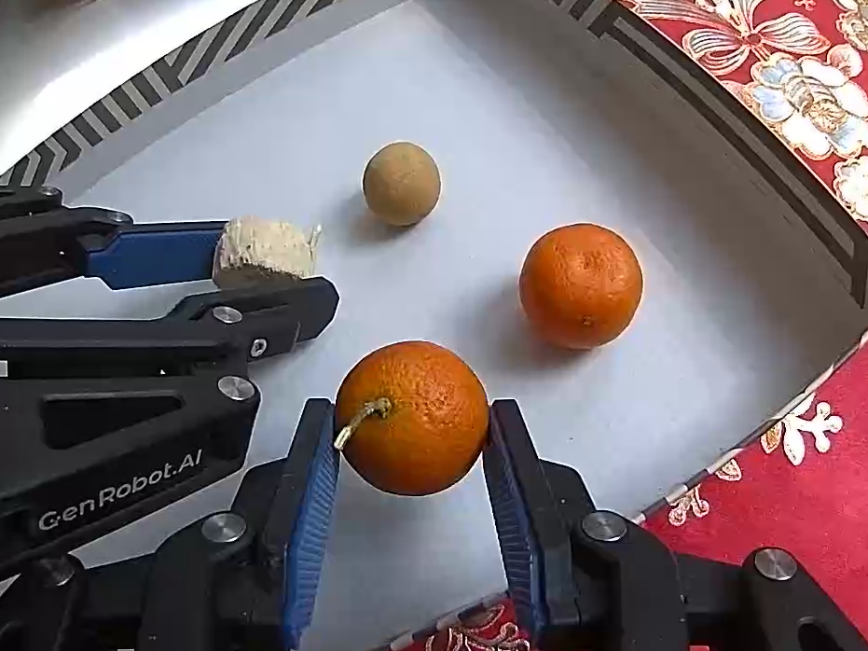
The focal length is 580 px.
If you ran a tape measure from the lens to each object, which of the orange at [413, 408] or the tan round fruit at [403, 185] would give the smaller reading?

the orange

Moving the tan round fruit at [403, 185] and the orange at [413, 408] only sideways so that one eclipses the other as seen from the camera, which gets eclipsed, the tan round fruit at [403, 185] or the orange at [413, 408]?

the tan round fruit

